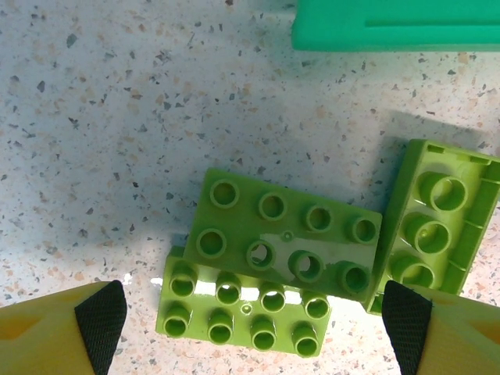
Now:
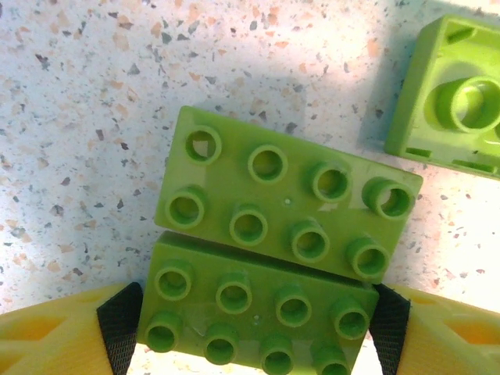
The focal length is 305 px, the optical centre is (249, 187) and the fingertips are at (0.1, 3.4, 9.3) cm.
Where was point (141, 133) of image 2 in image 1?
[148, 175]
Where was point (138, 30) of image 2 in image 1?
[146, 100]
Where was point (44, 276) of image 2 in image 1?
[72, 284]
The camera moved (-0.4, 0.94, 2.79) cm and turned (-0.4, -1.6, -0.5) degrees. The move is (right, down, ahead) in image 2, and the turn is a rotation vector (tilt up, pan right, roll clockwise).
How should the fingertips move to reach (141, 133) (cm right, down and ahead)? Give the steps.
Match in image 1: (148, 175)
Lens distortion: small
Without the rotation = (148, 175) rotated by (0.4, 1.6, 0.5) degrees = (157, 172)
Shift in y = 172 − 133 = 39 px
Pixels from centre = 172 − 187 = -15 px
Depth = (focal length × move down − pixels from centre × move ahead) / shift = (305 × 0.94 − (-15) × 2.79) / 39 = (286.7 − (-41.85)) / 39 = 328.55 / 39 = 8.4 cm
Right of the camera = (x − centre x) × depth / focal length = (141 − 249) × 8.4 / 305 = -3.0 cm
Down from the camera = (y − centre y) × depth / focal length = (133 − 187) × 8.4 / 305 = -1.5 cm
Offset = (right, down, depth) − fingertips = (-3.0, -1.5, 8.4) − (0.1, 3.4, 9.3) = (-3.1, -4.9, -0.9) cm
Would closing now pinch that exact spot? no
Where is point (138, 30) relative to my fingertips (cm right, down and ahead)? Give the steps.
Match in image 1: (146, 100)
Lens distortion: small
Without the rotation = (146, 100) rotated by (0.4, 1.6, 0.5) degrees = (156, 98)
Shift in y = 98 − 30 = 68 px
Pixels from centre = 98 − 187 = -89 px
Depth = (focal length × move down − pixels from centre × move ahead) / shift = (305 × 0.94 − (-89) × 2.79) / 68 = (286.7 − (-248.31)) / 68 = 535.01 / 68 = 7.9 cm
Right of the camera = (x − centre x) × depth / focal length = (138 − 249) × 7.9 / 305 = -2.9 cm
Down from the camera = (y − centre y) × depth / focal length = (30 − 187) × 7.9 / 305 = -4.1 cm
Offset = (right, down, depth) − fingertips = (-2.9, -4.1, 7.9) − (0.1, 3.4, 9.3) = (-3.0, -7.5, -1.4) cm
Would closing now pinch that exact spot? no
